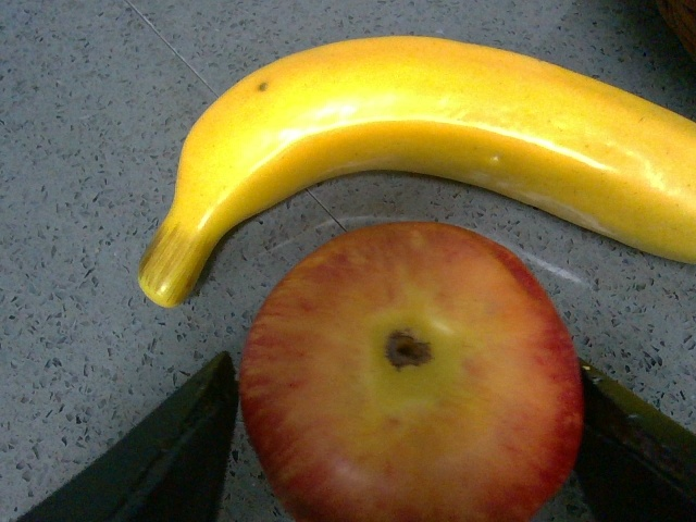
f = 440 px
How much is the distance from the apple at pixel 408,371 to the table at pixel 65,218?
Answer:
14.2 centimetres
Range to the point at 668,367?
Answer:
13.1 centimetres
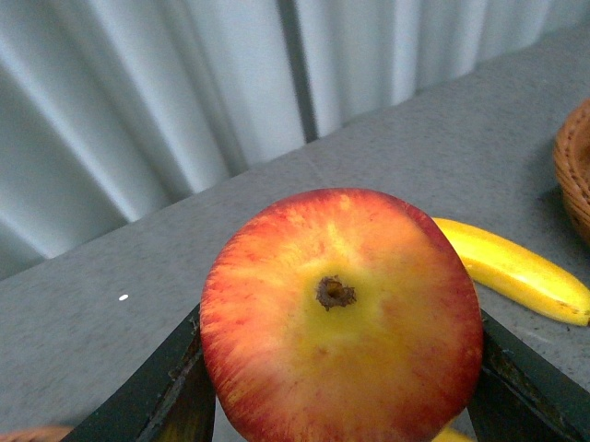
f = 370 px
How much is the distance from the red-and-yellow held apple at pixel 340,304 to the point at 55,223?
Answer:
43.5 centimetres
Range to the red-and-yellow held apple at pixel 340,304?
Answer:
7.4 centimetres
